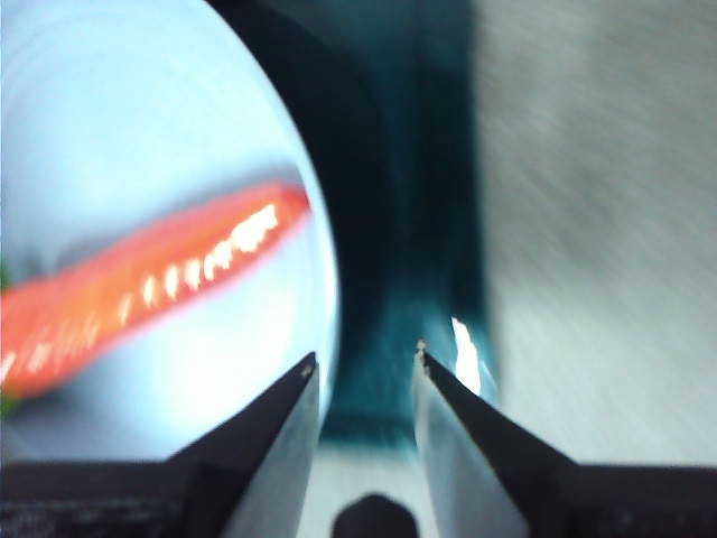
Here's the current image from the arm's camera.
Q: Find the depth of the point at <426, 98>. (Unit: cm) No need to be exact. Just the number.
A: 14
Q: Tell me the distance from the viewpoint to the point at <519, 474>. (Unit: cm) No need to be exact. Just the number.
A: 7
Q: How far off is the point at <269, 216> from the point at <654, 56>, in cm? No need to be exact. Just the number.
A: 10
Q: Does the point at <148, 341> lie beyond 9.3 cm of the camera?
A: yep
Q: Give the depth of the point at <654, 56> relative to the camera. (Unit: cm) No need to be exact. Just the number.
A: 12
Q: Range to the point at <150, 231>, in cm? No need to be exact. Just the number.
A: 15
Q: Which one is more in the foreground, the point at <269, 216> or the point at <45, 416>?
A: point at <269, 216>
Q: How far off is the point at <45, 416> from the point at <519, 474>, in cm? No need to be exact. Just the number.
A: 22
